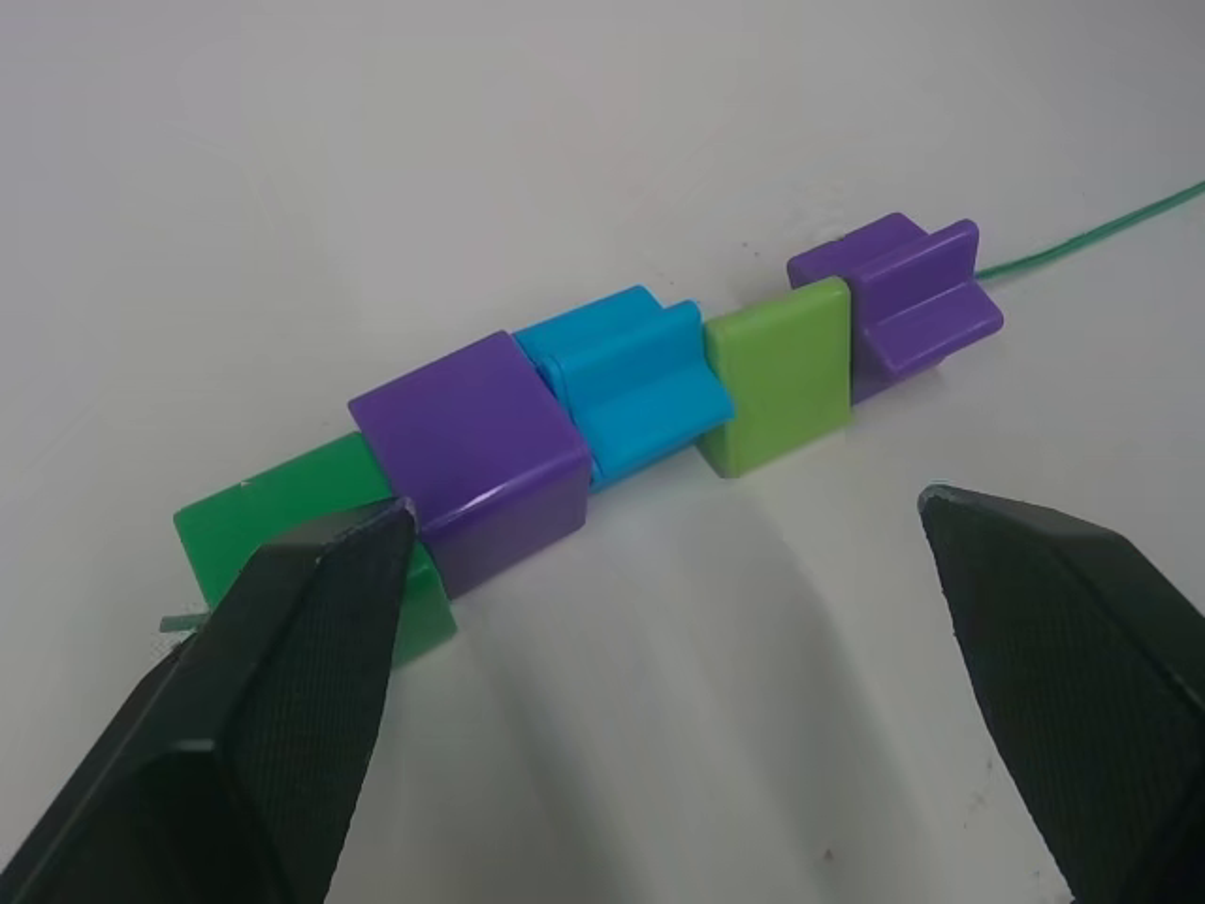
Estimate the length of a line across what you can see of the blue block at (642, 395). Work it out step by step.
True size ≈ 3.3 cm
Endpoints: (595, 301), (671, 451)
Size in pixels = √((671 − 595)² + (451 − 301)²) = 168 px
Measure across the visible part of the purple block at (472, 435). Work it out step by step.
True size ≈ 4.0 cm
Endpoints: (432, 361), (534, 550)
Size in pixels = √((534 − 432)² + (550 − 361)²) = 215 px
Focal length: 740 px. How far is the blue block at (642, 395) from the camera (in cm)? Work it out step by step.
Distance from the camera = focal length × true size / size in pixels = 740 × 3.3 / 168 = 14.5 cm
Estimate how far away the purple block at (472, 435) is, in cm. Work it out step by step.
Distance from the camera = focal length × true size / size in pixels = 740 × 4.0 / 215 = 13.8 cm
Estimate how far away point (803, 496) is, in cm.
16.1
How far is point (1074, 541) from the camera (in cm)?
7.5
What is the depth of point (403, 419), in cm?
12.7
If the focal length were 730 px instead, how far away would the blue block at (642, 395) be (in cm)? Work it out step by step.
Distance from the camera = focal length × true size / size in pixels = 730 × 3.3 / 168 = 14.3 cm
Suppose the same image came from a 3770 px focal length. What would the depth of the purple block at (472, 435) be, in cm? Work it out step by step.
Distance from the camera = focal length × true size / size in pixels = 3770 × 4.0 / 215 = 70.1 cm
